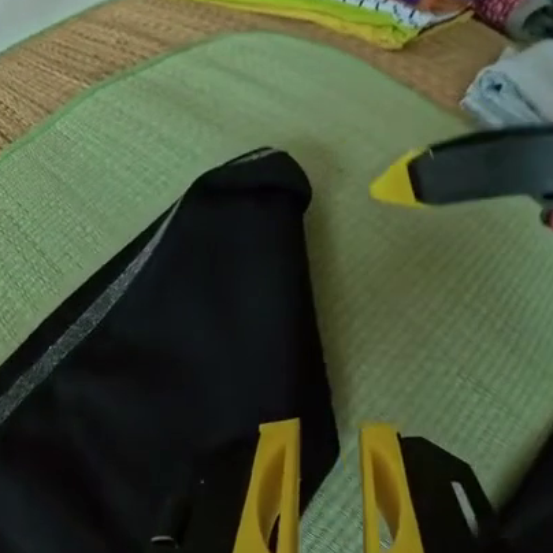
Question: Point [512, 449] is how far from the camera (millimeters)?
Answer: 232 mm

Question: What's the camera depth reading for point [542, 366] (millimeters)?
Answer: 272 mm

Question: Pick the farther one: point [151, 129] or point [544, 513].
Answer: Point [151, 129]

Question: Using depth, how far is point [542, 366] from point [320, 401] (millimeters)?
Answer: 197 mm

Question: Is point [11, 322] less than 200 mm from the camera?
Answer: No

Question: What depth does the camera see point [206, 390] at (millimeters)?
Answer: 246 mm

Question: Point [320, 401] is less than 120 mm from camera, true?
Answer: No

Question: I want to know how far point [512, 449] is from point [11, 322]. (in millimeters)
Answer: 401 mm

